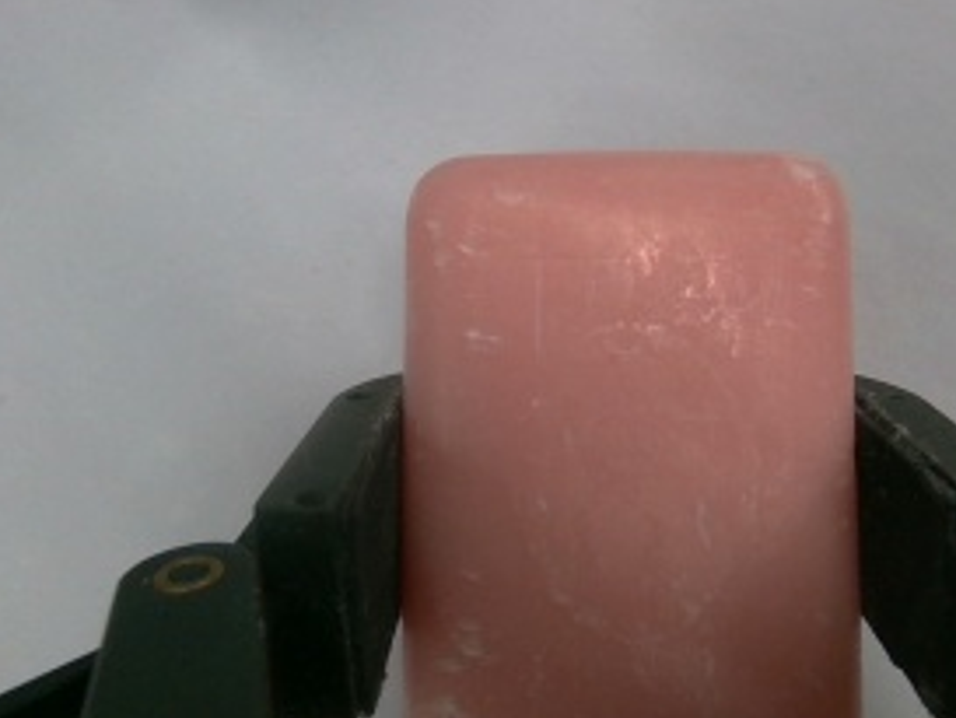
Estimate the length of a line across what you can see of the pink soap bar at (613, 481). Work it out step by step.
True span ≈ 4.9 cm
Endpoints: (407, 481), (852, 481)
Span in pixels = 852 − 407 = 445 px
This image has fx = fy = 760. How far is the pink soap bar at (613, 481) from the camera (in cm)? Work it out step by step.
Depth = focal length × true span ÷ span in pixels = 760 × 4.9 ÷ 445 = 8.4 cm
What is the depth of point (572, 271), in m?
0.082
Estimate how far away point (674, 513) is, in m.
0.081
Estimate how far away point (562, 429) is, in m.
0.081
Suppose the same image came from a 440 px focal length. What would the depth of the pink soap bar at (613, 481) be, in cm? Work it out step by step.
Depth = focal length × true span ÷ span in pixels = 440 × 4.9 ÷ 445 = 4.8 cm
